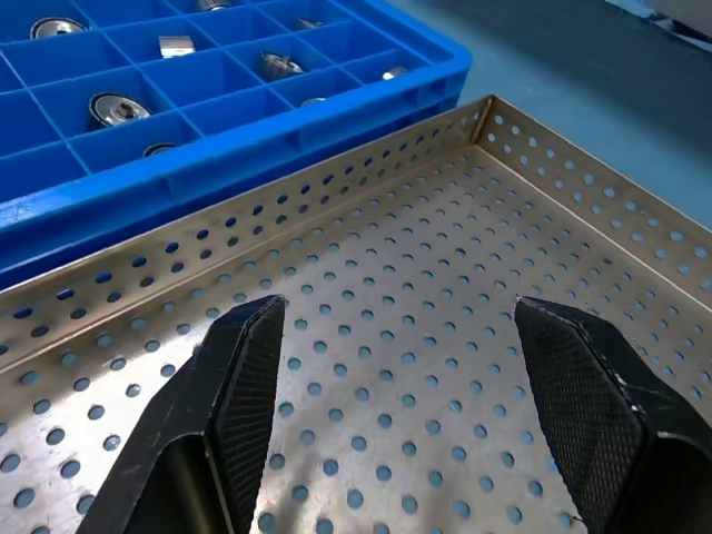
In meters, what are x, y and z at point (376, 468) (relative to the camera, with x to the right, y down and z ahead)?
(0.010, 0.078, 0.172)

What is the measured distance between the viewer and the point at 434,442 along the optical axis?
182mm

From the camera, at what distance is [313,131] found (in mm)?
224

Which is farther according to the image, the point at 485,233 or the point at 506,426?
the point at 485,233

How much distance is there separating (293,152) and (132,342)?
117 mm

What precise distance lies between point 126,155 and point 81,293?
87 mm

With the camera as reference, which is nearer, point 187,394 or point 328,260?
point 187,394

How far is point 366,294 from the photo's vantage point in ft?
0.730

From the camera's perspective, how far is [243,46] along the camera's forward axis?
28.8 centimetres

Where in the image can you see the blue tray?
[223, 122]

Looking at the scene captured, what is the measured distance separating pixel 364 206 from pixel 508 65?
0.862 ft

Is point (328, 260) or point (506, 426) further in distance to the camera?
point (328, 260)

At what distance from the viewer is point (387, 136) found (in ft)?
0.821

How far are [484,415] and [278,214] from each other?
0.452ft

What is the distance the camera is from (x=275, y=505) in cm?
15.8

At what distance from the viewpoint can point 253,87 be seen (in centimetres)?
25.7

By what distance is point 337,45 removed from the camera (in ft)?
1.107

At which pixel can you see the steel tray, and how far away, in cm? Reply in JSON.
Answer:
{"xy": [446, 244], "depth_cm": 25.4}

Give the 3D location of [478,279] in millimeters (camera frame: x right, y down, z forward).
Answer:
(70, 5, 241)
